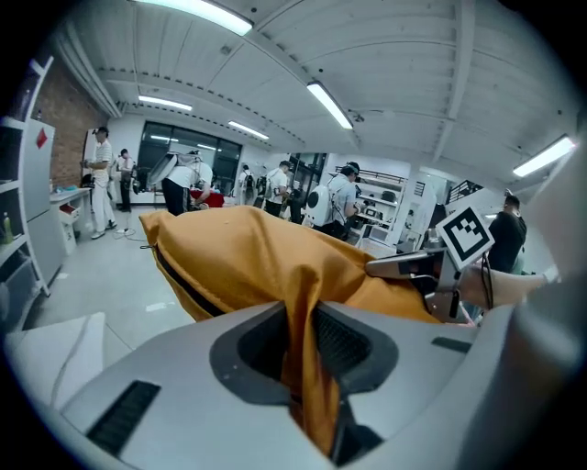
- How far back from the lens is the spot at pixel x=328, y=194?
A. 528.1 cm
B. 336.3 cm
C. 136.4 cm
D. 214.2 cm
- C
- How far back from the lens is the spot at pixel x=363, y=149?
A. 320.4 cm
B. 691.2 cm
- A
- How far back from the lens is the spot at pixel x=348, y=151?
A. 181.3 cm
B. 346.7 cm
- B
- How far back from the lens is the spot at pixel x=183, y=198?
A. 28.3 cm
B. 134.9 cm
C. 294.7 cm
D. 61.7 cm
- B
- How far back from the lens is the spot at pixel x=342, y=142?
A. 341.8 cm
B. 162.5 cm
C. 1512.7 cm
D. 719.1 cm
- A
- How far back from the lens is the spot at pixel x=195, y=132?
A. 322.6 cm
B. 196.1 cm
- A
